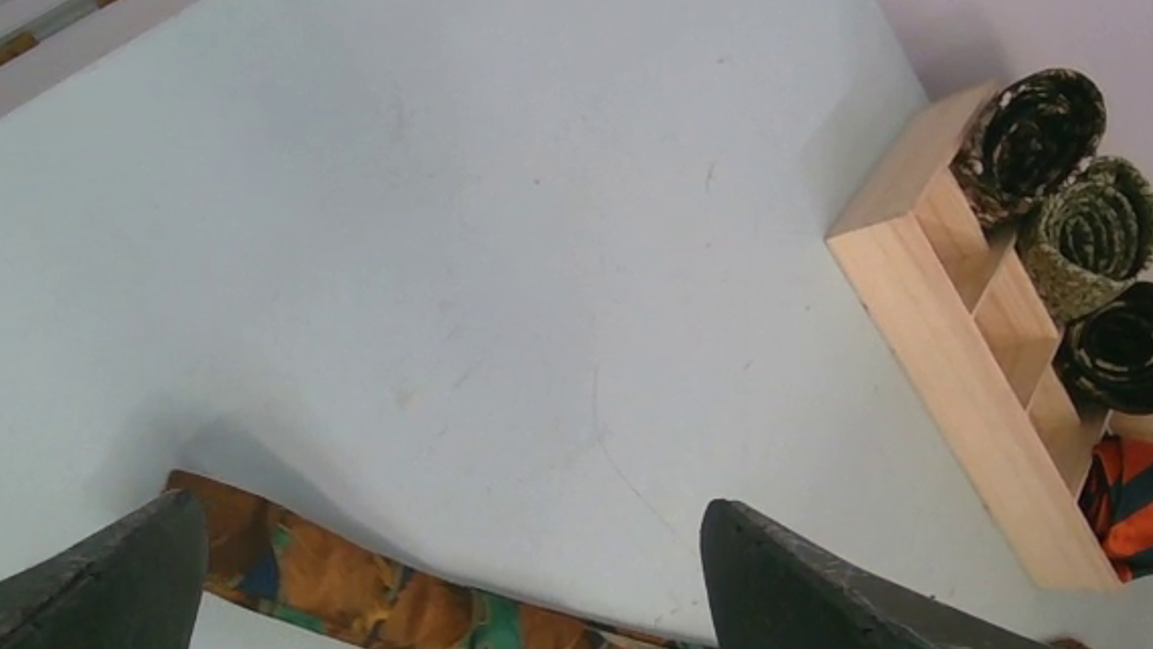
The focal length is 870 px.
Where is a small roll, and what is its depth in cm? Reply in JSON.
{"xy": [1036, 130], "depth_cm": 50.5}
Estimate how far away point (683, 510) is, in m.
0.445
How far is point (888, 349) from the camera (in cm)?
54.9
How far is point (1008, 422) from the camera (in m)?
0.531
